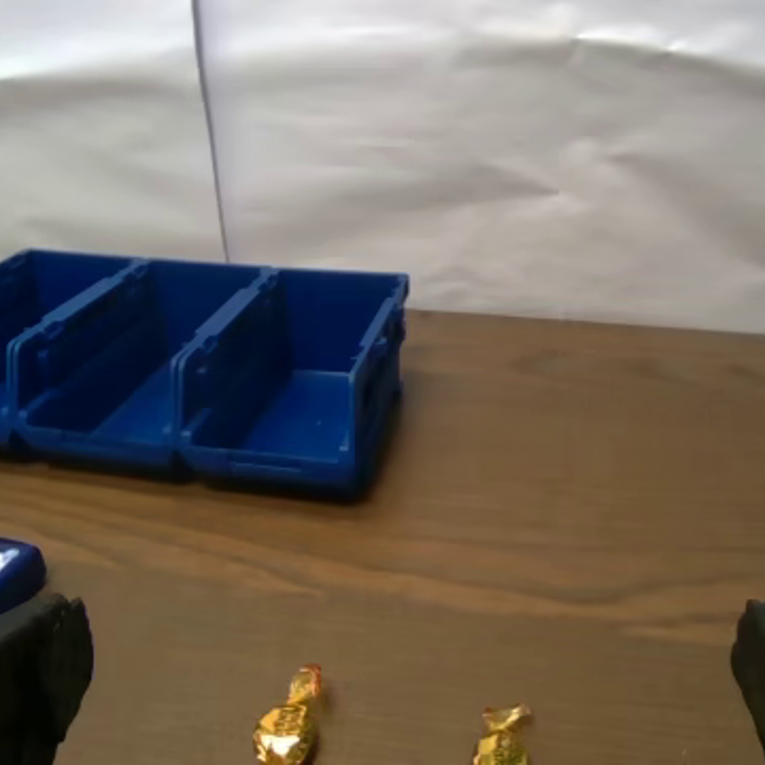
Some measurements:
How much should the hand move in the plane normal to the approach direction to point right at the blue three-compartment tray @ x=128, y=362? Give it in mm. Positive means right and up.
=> [-204, -134]
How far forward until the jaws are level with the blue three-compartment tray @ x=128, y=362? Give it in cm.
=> 35
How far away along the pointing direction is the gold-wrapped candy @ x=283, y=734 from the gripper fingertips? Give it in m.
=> 0.09
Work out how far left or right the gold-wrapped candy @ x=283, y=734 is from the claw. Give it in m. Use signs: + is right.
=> -0.05
